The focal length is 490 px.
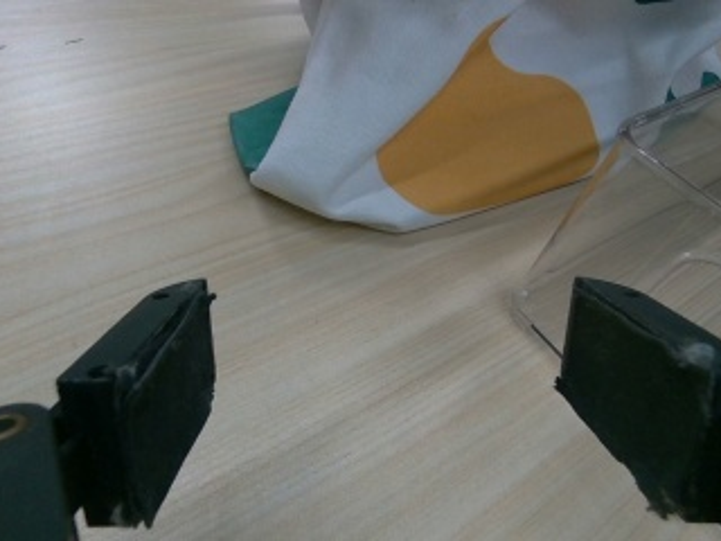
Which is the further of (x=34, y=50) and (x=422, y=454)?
(x=34, y=50)

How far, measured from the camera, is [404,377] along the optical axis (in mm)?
162

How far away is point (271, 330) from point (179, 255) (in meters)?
0.045

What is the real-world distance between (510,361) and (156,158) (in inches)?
6.46

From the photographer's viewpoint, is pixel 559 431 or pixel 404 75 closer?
pixel 559 431

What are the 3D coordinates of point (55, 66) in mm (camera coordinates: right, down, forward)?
(-149, -99, 234)

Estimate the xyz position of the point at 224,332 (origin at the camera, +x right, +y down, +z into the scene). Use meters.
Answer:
(-0.045, 0.020, 0.160)

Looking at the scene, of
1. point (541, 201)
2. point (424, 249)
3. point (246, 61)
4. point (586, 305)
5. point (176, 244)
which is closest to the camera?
point (586, 305)

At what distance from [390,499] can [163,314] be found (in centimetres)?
9.0

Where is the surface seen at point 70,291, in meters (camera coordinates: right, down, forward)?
(-0.095, 0.007, 0.158)

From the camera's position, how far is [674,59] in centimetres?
21.8

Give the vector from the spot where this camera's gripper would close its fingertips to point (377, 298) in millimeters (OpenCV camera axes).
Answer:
(-1, 3, 67)

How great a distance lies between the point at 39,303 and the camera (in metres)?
0.153

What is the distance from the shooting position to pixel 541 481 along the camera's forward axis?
0.487 feet

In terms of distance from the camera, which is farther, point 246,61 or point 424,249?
point 246,61

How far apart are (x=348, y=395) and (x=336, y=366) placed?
0.035ft

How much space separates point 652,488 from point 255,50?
279mm

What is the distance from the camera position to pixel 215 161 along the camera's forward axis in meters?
0.212

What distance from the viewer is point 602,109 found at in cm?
22.0

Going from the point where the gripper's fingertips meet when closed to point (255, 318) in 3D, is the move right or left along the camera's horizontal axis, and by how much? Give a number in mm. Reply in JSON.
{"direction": "left", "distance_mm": 43}

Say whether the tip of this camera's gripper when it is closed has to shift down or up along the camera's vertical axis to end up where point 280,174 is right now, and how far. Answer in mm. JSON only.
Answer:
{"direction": "up", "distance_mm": 42}

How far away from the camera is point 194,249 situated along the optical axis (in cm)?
17.9

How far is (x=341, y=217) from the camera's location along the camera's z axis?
0.185 meters

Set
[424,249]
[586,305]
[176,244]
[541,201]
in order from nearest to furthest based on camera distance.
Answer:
1. [586,305]
2. [176,244]
3. [424,249]
4. [541,201]

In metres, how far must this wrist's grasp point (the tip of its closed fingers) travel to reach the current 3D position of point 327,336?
0.058

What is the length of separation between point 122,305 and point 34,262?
0.035 m

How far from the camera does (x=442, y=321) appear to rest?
7.09 inches
